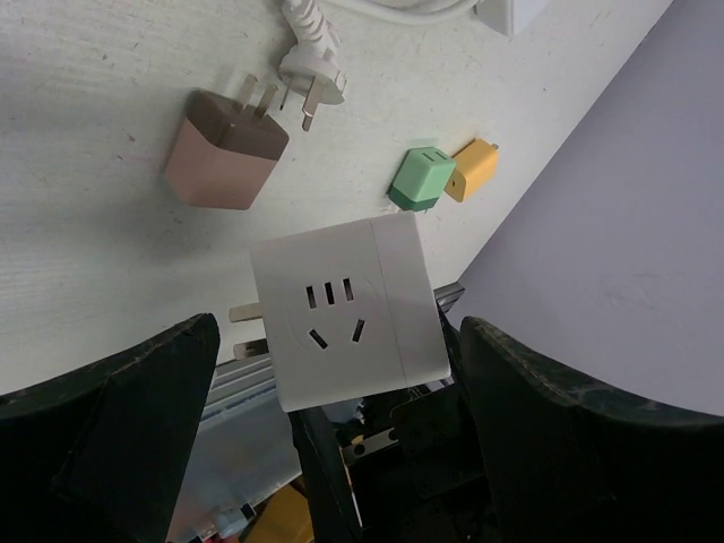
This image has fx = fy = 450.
Is the white corded plug seen at x=310, y=72 left or right of the robot hand? Answer: Left.
Is the yellow plug seen at x=476, y=163 left or right of the robot hand? Answer: Right.
Is the green plug seen at x=421, y=180 left or right of the robot hand? Answer: Right.
To get my fingers lined up with the white cube socket adapter seen at x=347, y=300, which way and how far do I move sideways in centimeters? Answer: 0.3 cm to the right.
From the tips of the fingers, how far forward along the approach axis is the white cube socket adapter seen at x=347, y=300 in centimeters? Answer: 0.7 cm.
If the end effector travels 20 cm straight along where it's pointed, does it stop short of the white corded plug seen at x=310, y=72? Answer yes or no. Answer: No.
